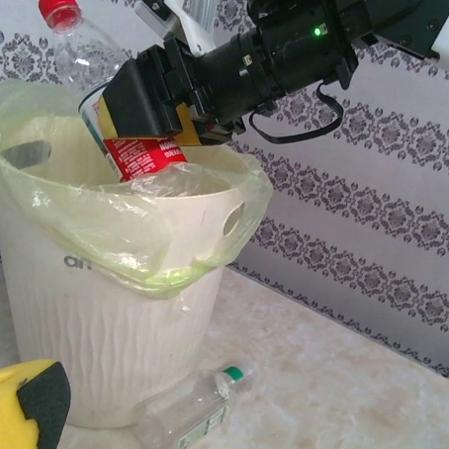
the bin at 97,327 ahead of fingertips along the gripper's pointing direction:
0.22 m
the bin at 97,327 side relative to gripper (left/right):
left
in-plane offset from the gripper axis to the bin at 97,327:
left 0.15 m / down 0.16 m
